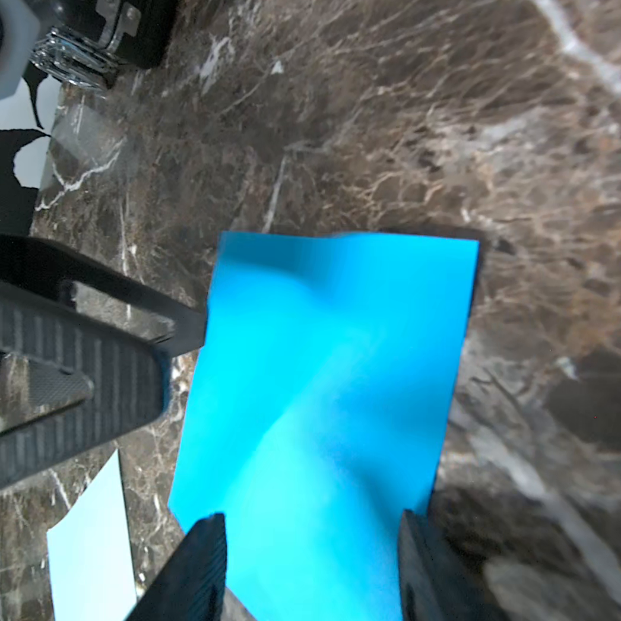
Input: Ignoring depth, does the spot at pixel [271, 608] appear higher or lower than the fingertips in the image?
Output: lower
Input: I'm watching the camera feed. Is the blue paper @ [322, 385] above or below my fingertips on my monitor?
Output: above
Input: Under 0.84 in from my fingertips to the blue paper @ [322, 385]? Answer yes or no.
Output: no
